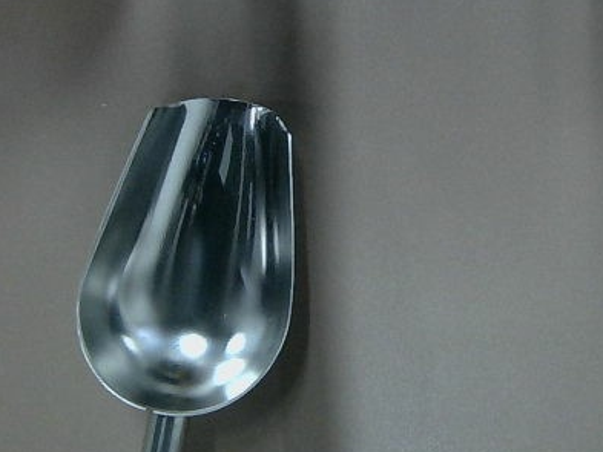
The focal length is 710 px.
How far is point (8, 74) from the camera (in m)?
0.358
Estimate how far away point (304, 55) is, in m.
0.351
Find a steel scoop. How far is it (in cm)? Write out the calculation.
Location: (192, 268)
Edges: (77, 328), (293, 328)
Size in pixels = 293 - 77 = 216 px
True size ≈ 9.7 cm
Depth = focal length · true size / size in pixels = 710 · 9.7 / 216 = 31.9 cm
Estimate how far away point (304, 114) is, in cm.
35.2
